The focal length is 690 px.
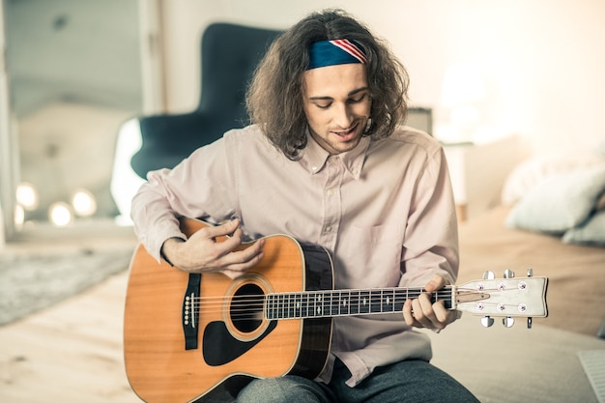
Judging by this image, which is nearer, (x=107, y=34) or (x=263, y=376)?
(x=263, y=376)

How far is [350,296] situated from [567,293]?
3.14 feet

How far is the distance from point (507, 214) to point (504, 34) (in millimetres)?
1055

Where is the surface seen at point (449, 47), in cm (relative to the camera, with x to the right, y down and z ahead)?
(70, -73, 330)

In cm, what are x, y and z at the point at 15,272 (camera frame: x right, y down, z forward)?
(-136, 34, 328)

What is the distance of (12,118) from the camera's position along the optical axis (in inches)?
157

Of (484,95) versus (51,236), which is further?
(51,236)

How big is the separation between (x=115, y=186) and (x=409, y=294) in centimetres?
355

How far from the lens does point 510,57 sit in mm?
3174

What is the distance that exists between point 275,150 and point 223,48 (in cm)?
209

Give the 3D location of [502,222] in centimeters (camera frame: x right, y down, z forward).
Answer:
(71, 8, 244)

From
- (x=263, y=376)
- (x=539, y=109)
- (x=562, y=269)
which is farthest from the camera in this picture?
(x=539, y=109)

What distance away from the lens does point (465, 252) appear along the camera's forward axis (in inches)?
86.8

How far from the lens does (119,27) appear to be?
14.2ft

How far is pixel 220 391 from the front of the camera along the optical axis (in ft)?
4.28

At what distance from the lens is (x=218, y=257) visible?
1292 millimetres

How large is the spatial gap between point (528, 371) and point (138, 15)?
3.46 m

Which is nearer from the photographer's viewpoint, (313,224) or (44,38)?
(313,224)

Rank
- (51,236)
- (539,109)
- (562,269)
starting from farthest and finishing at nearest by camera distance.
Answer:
(51,236), (539,109), (562,269)

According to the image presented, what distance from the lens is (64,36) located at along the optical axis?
14.2ft

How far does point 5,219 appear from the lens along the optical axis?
156 inches

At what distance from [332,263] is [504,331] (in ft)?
2.95

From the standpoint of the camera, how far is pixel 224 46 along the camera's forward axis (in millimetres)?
3346
